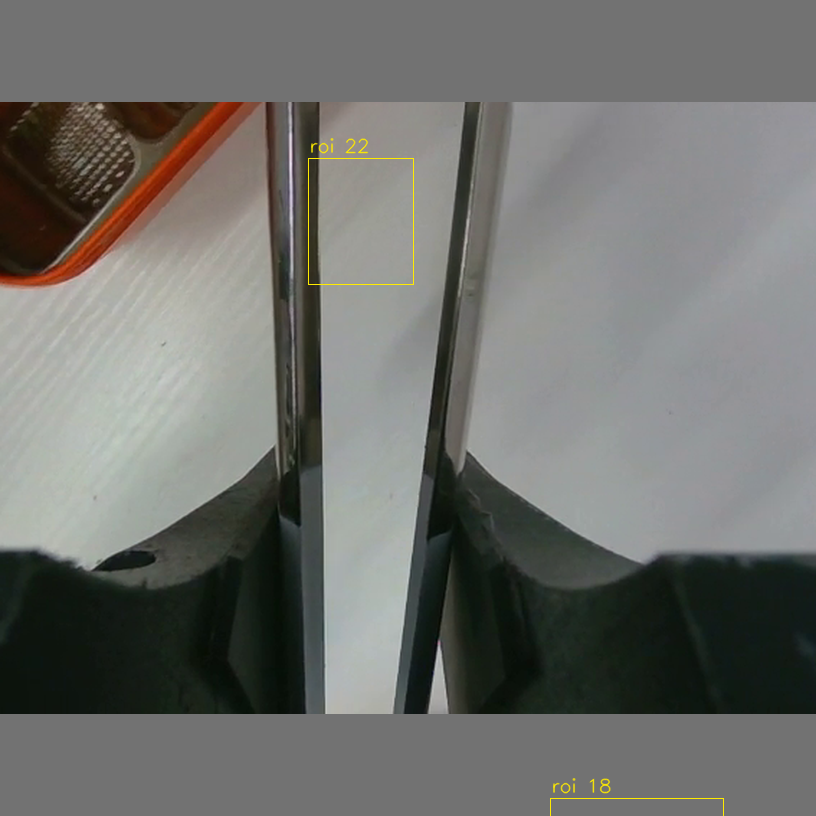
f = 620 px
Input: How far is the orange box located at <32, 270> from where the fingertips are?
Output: 9.1 cm
